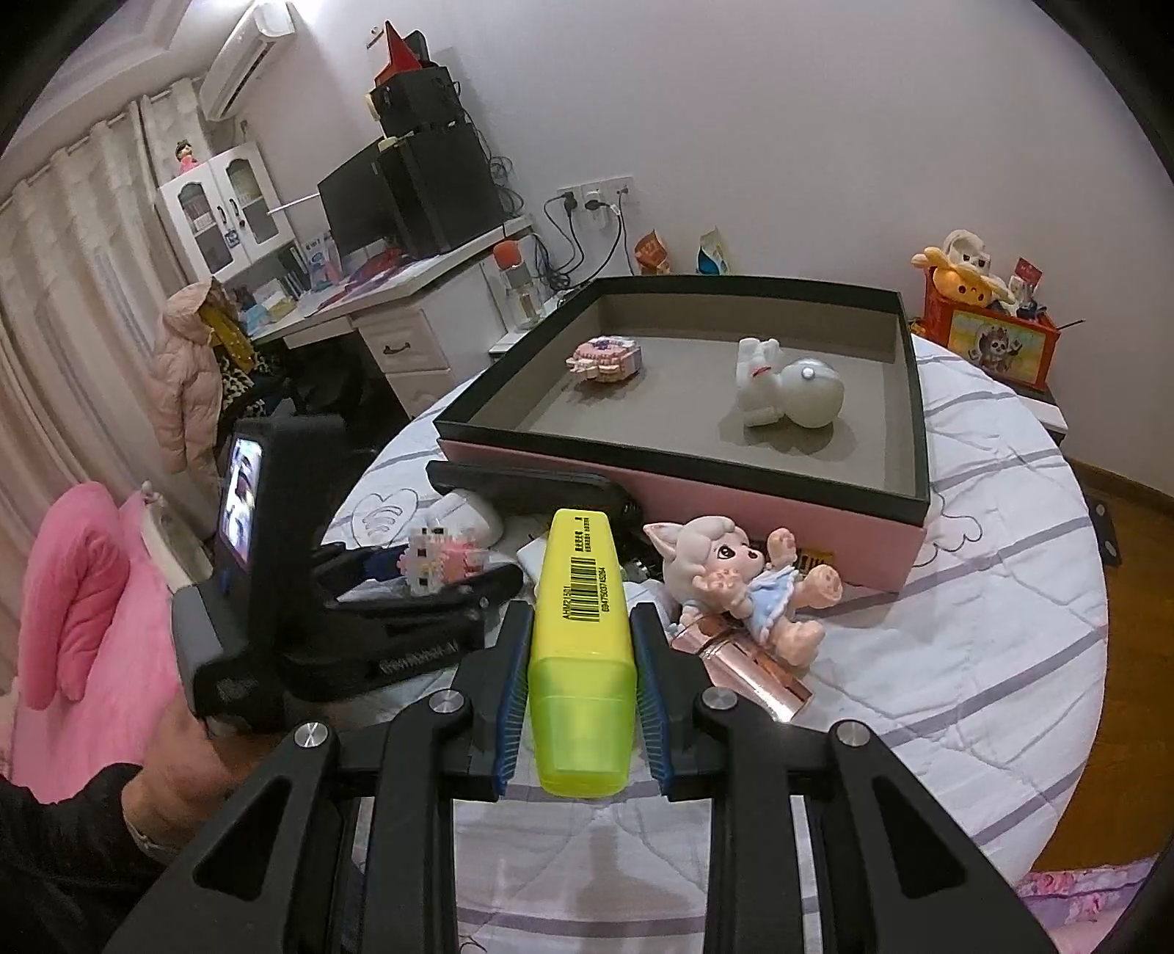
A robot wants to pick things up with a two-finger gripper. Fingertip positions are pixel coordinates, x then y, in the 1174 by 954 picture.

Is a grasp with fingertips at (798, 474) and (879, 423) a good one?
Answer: No

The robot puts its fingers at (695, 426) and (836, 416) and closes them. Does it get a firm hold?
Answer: No

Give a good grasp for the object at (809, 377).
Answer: [[722, 411], [858, 405]]

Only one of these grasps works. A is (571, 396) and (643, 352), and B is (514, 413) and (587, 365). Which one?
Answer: A

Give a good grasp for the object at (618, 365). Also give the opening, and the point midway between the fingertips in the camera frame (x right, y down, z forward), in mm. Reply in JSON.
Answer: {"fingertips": [[564, 398], [643, 349]], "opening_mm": 88, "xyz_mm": [23, -108, 358]}

